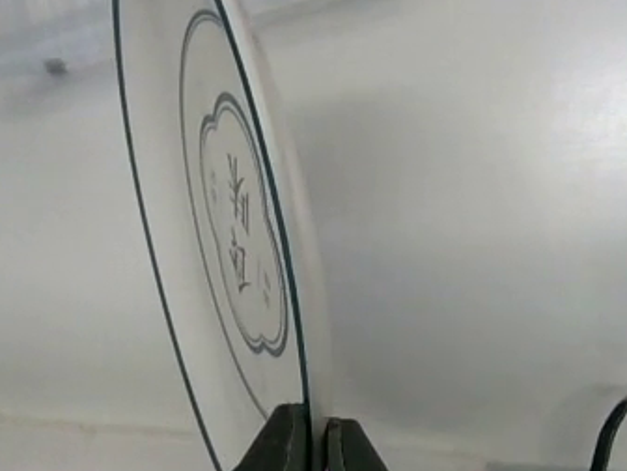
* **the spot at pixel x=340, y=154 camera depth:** 44.2 cm
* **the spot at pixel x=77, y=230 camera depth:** 52.0 cm
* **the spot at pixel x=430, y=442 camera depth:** 42.7 cm
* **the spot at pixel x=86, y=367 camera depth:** 52.4 cm
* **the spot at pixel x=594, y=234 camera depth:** 38.9 cm
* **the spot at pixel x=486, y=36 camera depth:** 40.7 cm
